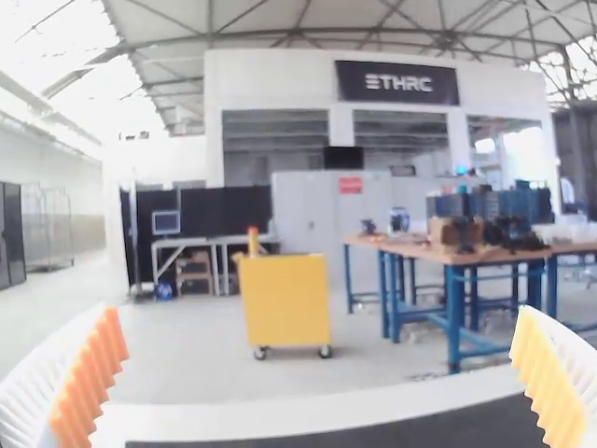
What distance separates pixel [256, 176] from the camera? Report lengths in meters. Tell me briefly. Answer: 7.78 metres, roughly.
Find which of pixel [267, 55] and pixel [548, 206] lies farther from the camera. Answer in a sentence. Answer: Pixel [267, 55] is more distant.
How far is pixel [379, 164] from me, looking through this camera? Report lengths in meters. Tell me briefly. Answer: Looks like 7.78 metres.
Let me know the depth of pixel [431, 397]. Report lengths in meters. Tell me briefly. Answer: 1.21 metres.
Camera distance of pixel [346, 52]? Report lengths in meters. Answer in a sentence. Answer: The depth is 6.90 metres.
